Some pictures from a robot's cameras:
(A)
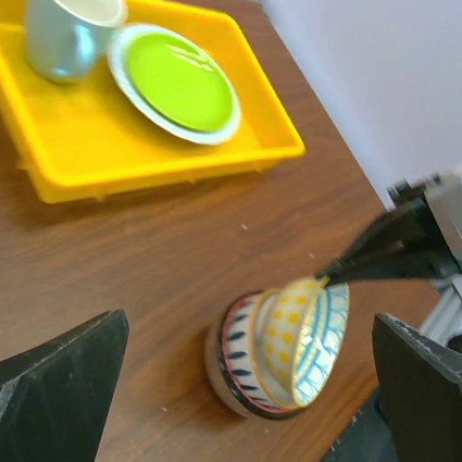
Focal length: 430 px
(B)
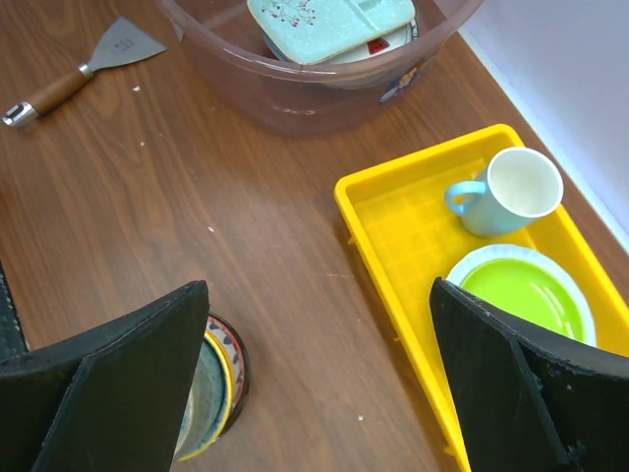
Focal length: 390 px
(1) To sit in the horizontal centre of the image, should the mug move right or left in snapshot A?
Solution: Right.
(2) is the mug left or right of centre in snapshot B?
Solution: Right.
